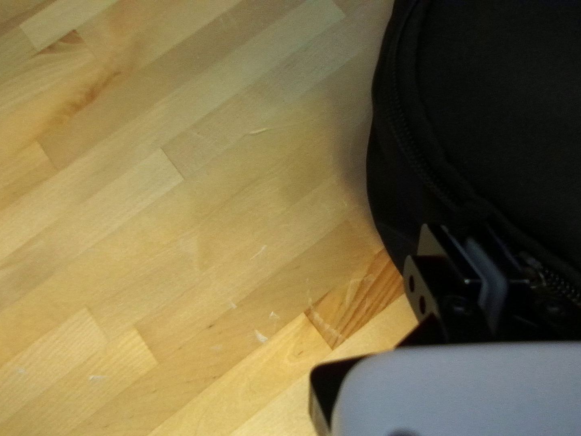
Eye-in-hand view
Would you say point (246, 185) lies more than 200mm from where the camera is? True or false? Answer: true
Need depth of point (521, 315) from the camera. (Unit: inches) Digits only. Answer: 4.7
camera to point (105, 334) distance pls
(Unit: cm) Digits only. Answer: 25.1
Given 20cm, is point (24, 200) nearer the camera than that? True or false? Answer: false
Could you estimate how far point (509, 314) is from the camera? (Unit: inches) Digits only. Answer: 4.7
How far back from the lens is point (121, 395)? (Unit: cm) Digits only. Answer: 24.3
